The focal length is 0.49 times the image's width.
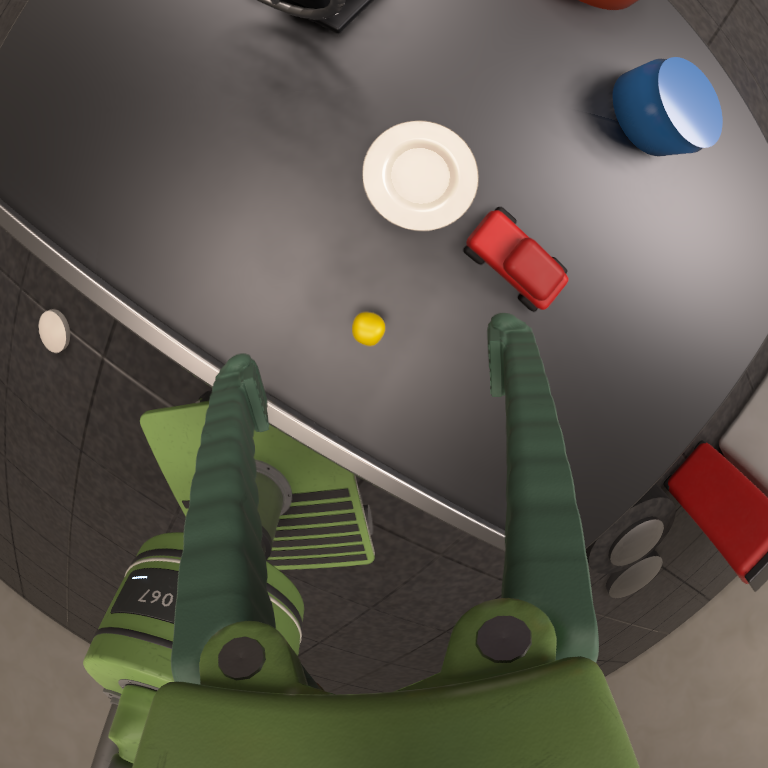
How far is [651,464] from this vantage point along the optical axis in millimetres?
525

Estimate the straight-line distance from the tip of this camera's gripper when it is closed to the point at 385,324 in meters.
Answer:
0.193

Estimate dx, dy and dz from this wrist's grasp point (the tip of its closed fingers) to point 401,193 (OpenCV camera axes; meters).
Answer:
(0.024, -0.183, 0.123)

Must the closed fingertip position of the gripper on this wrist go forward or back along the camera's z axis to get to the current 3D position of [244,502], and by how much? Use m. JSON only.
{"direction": "back", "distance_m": 0.122}

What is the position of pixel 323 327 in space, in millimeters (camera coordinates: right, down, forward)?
(-68, -63, 418)

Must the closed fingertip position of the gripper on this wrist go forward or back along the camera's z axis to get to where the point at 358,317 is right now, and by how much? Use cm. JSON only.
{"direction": "forward", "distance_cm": 15.7}

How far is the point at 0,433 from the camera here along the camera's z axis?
1409 millimetres

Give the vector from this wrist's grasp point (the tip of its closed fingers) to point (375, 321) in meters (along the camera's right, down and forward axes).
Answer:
(-0.002, -0.052, 0.157)

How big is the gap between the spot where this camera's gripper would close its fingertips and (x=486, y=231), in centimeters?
21.6

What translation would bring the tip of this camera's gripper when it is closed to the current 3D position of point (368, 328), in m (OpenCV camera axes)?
(-0.010, -0.044, 0.154)

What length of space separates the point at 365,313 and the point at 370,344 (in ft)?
0.109

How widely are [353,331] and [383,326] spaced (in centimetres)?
3.2

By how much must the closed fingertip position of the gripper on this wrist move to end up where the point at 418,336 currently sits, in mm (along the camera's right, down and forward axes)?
(46, -40, 193)

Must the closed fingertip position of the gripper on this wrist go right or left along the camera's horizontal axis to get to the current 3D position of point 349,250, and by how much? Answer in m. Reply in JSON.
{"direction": "left", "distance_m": 0.030}

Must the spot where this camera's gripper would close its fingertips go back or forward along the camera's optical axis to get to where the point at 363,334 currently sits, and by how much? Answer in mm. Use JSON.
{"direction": "forward", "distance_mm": 155}

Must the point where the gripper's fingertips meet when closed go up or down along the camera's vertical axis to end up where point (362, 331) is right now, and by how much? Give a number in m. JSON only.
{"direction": "up", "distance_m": 0.041}

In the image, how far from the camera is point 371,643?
6.970 feet

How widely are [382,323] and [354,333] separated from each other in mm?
31

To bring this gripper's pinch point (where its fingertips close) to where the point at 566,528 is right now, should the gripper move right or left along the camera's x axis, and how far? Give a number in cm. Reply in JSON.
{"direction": "right", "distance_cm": 4.7}

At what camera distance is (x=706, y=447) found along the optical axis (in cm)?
148.2
